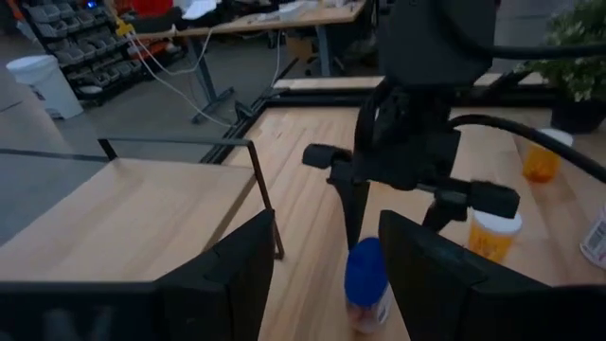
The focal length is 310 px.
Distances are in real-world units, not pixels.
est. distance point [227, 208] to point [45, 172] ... 299.0 centimeters
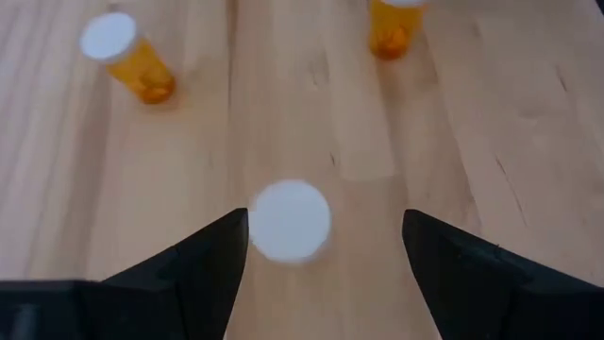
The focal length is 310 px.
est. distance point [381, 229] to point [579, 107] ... 18.8 centimeters
